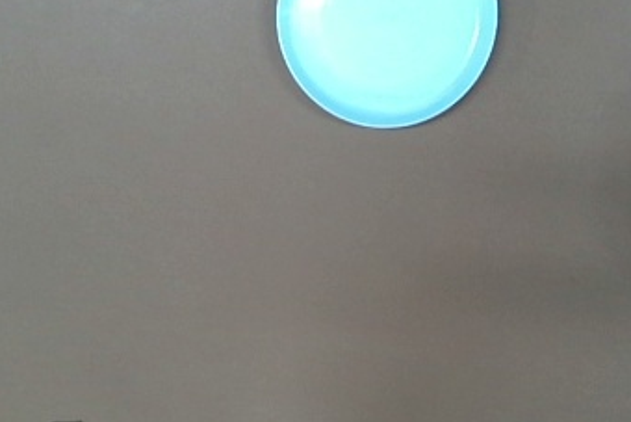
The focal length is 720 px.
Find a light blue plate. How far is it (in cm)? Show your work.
Location: (388, 0)
Edge pixels: (277, 14), (496, 14)
Size in pixels = 496 - 277 = 219 px
Real size ≈ 18.4 cm
Depth = focal length · real size / size in pixels = 720 · 18.4 / 219 = 60.5 cm
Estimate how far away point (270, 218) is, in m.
0.662
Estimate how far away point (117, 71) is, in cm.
64.5
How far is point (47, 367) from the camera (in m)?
0.706
